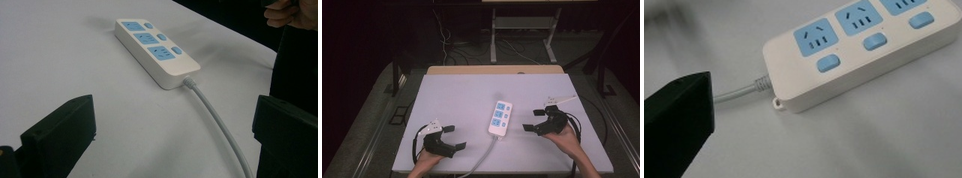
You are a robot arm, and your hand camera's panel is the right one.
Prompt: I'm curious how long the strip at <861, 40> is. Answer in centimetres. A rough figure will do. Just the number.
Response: 16

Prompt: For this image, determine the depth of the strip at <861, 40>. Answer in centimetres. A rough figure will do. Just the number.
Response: 22

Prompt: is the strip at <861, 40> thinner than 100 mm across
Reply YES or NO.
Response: YES

